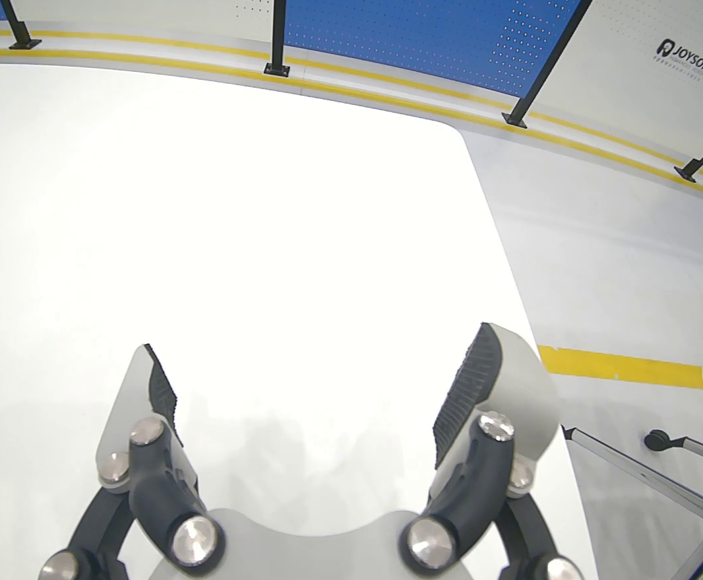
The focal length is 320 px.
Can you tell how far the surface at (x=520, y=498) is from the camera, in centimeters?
7.8 centimeters
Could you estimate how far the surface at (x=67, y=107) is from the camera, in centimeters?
31.5 centimeters
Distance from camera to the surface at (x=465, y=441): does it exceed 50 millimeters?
yep
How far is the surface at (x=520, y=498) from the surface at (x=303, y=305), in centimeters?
17.2 centimeters
